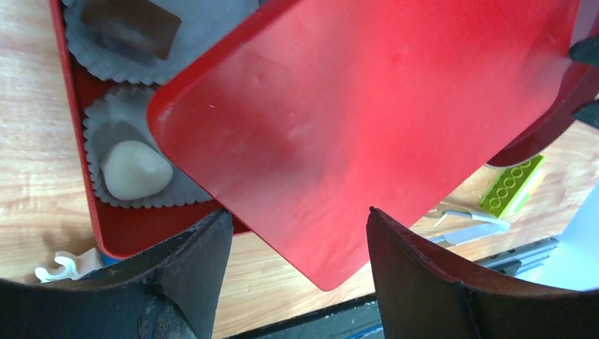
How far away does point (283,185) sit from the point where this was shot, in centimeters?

Roughly 14.6 cm from the viewpoint.

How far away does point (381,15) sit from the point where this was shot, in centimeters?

Roughly 12.8 cm from the viewpoint.

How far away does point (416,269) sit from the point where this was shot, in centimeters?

Roughly 8.6 cm from the viewpoint.

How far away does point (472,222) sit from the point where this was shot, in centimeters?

Roughly 44.9 cm from the viewpoint.

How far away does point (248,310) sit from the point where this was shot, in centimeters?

Roughly 30.6 cm from the viewpoint.

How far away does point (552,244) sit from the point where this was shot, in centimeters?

Roughly 76.5 cm from the viewpoint.

